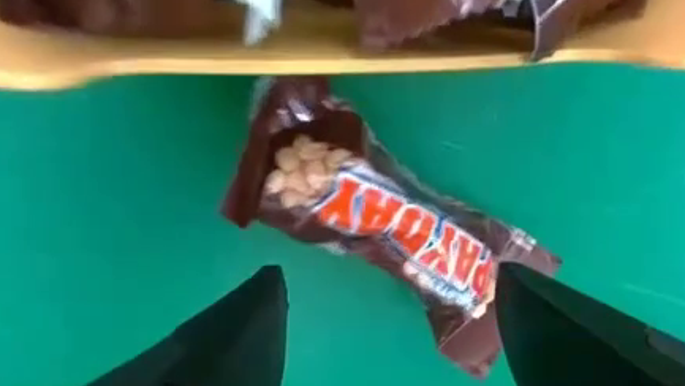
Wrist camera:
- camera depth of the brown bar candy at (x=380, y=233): 126 mm
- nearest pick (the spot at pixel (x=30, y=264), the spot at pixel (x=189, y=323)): the spot at pixel (x=189, y=323)
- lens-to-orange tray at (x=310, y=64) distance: 95 mm
